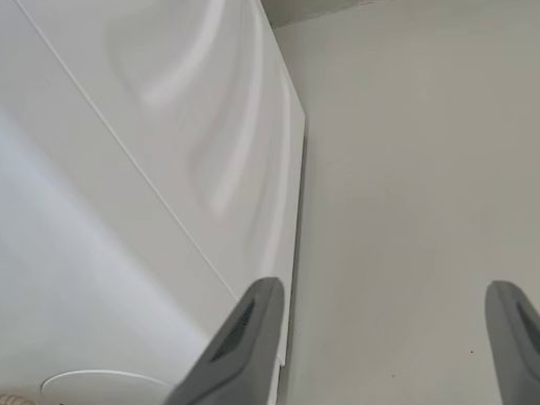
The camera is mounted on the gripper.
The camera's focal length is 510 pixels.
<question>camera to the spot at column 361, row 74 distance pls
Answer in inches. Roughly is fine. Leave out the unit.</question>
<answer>28</answer>
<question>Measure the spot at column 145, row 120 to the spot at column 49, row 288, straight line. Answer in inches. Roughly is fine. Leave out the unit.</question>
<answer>4</answer>
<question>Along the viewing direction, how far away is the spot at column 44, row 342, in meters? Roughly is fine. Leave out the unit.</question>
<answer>0.35</answer>
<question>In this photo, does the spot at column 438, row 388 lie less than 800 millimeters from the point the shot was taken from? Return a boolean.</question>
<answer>True</answer>
